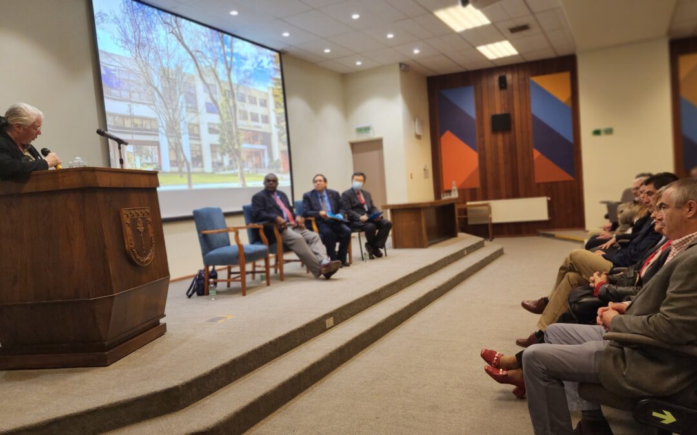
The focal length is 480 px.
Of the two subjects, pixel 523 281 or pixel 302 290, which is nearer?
pixel 302 290

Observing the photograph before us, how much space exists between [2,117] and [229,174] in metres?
4.05

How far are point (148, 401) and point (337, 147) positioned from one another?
7659 mm

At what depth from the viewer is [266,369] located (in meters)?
2.70

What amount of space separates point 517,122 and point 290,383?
8685 mm

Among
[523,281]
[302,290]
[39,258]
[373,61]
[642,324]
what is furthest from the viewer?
[373,61]

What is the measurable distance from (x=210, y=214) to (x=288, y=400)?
7.98ft

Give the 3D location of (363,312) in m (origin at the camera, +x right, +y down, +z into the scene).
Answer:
(0.12, 0.78, 3.88)

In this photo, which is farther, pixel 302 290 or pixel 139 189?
pixel 302 290

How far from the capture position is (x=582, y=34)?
7.88 meters

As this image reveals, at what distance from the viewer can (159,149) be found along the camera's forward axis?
556 cm

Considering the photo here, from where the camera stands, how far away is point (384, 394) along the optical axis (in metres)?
2.56

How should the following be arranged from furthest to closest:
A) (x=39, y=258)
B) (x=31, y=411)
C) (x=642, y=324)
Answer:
(x=39, y=258)
(x=31, y=411)
(x=642, y=324)

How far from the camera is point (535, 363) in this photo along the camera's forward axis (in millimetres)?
1749

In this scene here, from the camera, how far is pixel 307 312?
11.3 ft

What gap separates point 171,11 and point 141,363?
4.87m

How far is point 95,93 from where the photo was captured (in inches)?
197

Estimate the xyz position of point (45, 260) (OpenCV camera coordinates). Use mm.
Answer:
(-1598, 225, 2506)

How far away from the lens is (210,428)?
6.61 ft

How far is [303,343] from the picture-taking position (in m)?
3.14

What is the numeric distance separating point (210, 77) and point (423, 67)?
4889 millimetres

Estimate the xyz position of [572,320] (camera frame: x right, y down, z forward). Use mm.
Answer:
(1210, 559, 2570)

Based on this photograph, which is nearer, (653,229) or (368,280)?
(653,229)
